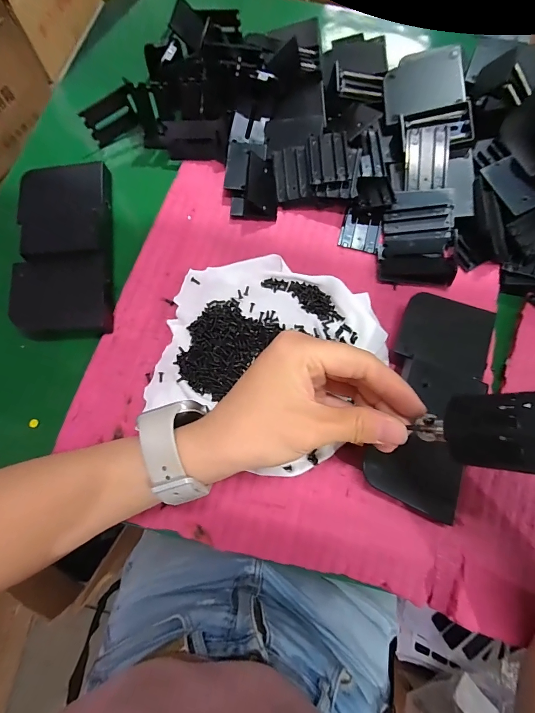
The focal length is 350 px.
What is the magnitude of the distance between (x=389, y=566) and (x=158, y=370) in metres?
0.224

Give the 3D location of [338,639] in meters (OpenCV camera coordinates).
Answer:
(0.082, 0.327, 0.401)

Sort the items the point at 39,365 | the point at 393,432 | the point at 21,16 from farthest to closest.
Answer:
the point at 21,16 > the point at 39,365 > the point at 393,432

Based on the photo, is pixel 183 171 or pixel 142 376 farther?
pixel 183 171

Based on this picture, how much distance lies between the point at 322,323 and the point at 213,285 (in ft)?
0.325

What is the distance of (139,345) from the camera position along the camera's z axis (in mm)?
285

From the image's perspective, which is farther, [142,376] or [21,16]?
[21,16]

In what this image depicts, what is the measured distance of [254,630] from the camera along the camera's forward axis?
0.346m

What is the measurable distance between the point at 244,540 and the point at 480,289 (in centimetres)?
28.5

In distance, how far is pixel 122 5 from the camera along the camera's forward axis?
0.417 meters

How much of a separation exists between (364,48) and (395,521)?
47.8cm

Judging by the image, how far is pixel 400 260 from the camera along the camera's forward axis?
0.995 ft

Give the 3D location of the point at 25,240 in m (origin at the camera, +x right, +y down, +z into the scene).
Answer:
(-0.202, -0.096, 0.289)

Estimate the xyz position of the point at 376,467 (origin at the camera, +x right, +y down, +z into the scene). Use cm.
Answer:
(8.2, 8.3, 26.0)

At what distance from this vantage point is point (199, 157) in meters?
0.342

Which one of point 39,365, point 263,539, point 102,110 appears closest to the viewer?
point 263,539

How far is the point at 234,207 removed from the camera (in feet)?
1.048

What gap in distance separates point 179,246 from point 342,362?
19.8 cm

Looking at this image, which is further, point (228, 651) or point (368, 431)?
point (228, 651)

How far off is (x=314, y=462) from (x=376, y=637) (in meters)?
0.321

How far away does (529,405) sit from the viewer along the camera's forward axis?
0.141 metres

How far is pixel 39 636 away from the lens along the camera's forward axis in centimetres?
88.5

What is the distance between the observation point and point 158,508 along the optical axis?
0.839 ft
